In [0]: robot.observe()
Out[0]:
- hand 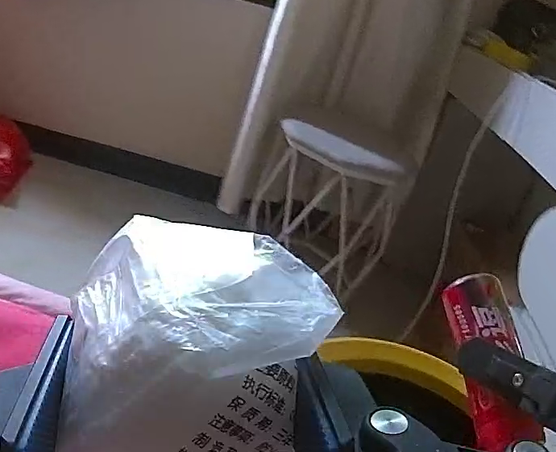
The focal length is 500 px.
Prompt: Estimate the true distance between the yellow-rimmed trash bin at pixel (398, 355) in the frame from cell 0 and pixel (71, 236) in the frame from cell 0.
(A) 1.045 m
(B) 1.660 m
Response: A

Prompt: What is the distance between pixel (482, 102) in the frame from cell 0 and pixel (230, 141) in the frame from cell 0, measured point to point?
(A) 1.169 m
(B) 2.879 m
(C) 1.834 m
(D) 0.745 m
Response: D

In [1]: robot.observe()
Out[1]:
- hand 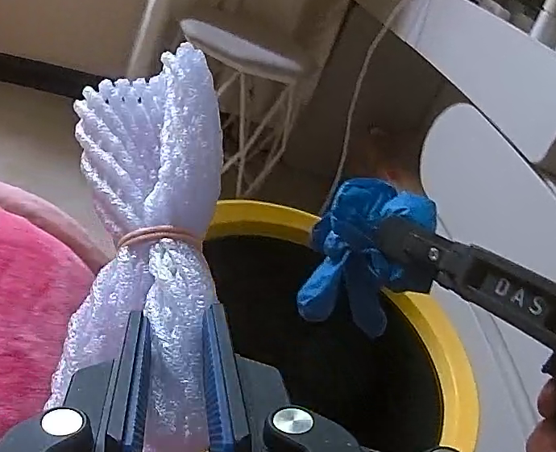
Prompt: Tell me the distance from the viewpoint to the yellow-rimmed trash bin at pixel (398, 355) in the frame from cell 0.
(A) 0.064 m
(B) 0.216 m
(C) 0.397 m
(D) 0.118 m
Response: C

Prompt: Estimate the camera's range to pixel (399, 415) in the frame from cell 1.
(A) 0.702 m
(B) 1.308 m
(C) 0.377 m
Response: C

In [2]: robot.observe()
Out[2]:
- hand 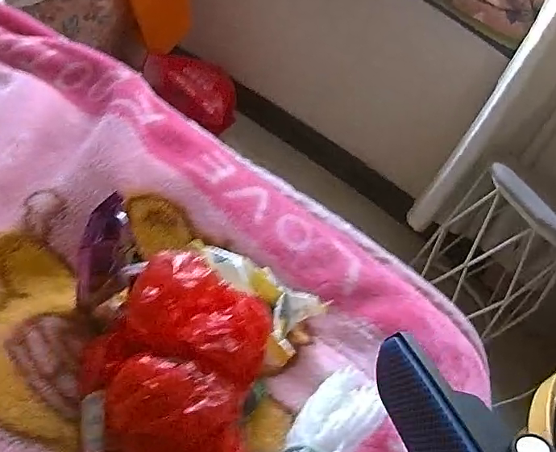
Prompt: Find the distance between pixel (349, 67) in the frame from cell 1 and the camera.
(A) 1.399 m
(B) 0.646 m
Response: A

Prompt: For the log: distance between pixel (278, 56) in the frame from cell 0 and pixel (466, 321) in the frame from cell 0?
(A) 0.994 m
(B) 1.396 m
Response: A

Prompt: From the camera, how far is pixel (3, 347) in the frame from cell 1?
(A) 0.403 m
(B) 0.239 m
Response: B

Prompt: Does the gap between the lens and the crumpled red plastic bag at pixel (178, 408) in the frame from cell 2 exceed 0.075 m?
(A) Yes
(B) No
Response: A

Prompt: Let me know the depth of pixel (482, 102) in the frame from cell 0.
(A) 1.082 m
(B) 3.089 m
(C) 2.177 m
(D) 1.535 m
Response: A

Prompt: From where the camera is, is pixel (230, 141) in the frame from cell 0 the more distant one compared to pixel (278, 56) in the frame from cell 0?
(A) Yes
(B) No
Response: A

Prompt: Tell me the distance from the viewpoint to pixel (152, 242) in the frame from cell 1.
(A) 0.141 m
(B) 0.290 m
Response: A

